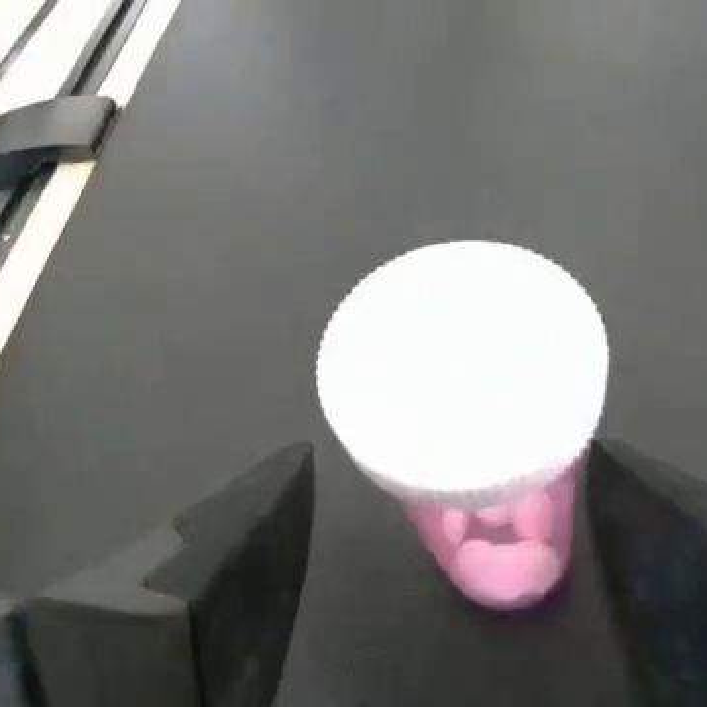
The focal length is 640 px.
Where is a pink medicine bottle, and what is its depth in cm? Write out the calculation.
Position in the image: (468, 401)
Opposite edges: (387, 490), (600, 320)
Apparent size = sqrt((600 - 387)^2 + (490 - 320)^2) = 273 px
Actual size: about 2.6 cm
Distance = focal length * actual size / apparent size = 640 * 2.6 / 273 = 6.1 cm
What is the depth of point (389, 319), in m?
0.065
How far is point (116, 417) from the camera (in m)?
0.144
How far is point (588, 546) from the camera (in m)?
0.106
